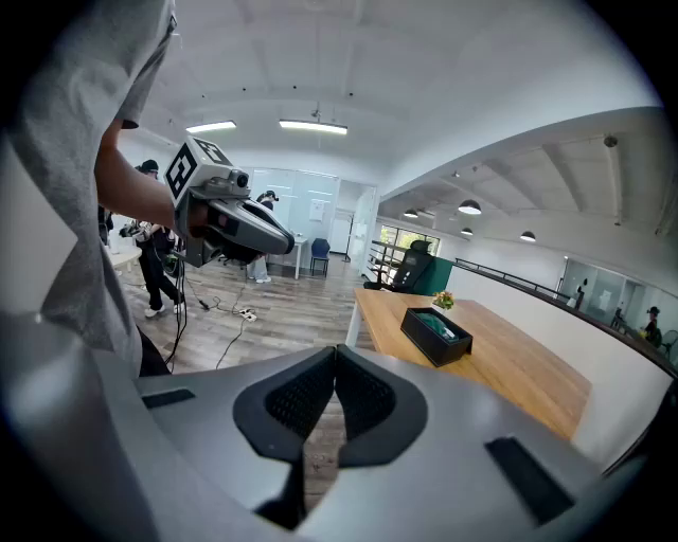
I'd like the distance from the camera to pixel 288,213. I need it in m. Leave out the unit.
3.79

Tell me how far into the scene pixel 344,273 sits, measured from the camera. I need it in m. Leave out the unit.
4.27

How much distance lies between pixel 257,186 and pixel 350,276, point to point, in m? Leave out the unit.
3.35

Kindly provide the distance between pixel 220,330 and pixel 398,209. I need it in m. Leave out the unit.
6.68

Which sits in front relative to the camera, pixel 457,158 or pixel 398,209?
pixel 457,158

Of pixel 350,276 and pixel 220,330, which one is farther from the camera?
pixel 350,276

